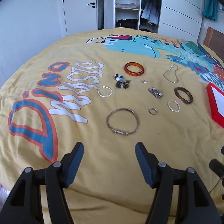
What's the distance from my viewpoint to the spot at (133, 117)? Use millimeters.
About 231 mm
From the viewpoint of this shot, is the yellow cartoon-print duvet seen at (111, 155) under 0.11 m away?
No
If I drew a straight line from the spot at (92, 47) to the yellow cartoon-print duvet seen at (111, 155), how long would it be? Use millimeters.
About 549 mm
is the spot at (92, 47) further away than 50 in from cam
No
